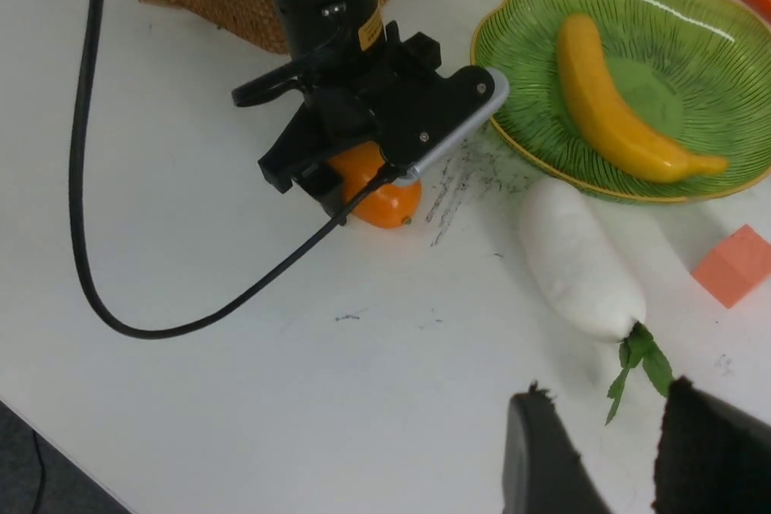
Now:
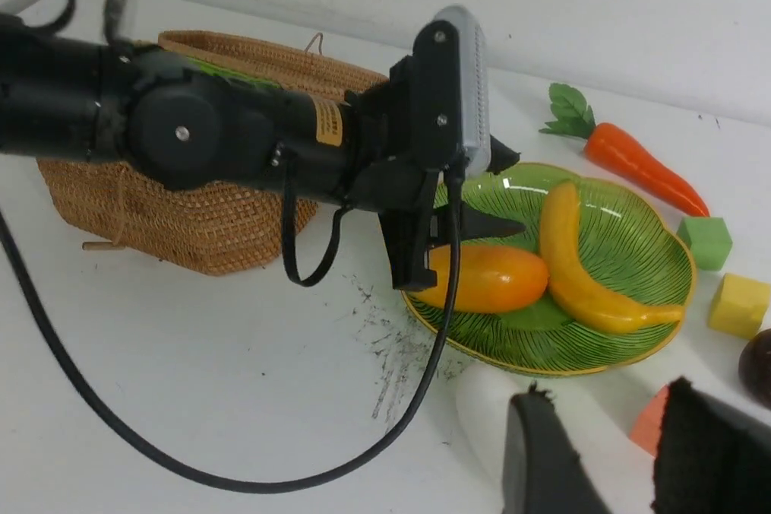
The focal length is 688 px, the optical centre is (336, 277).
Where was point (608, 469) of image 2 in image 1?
[663, 302]
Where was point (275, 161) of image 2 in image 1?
moved
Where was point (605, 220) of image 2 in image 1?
[714, 45]
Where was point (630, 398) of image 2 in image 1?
[700, 237]
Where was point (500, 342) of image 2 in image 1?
[574, 162]
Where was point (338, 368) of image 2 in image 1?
hidden
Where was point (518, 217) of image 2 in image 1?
[616, 30]
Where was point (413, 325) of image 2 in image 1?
[482, 133]
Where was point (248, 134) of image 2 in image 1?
moved
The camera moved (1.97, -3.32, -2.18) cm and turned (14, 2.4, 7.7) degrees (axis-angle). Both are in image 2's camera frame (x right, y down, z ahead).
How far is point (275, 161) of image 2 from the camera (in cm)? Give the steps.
In image 1: it moved, so can't triangulate
Estimated depth ~ 36.0 cm
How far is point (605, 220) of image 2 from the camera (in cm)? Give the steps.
In image 1: (714, 45)
Lens distortion: small
With the camera's turn undone = (714, 45) rotated by (-14, -2.4, -7.7) degrees = (637, 181)
Disparity in y = 181 - 220 = -39 px
Pixels from centre = 181 - 277 = -96 px
Depth = (focal length * move down - pixels from centre * move ahead) / disparity = (688 * (-3.32) - (-96) * (-2.18)) / (-39) = (-2284.16 - 209.28) / (-39) = -2493.44 / (-39) = 63.9 cm
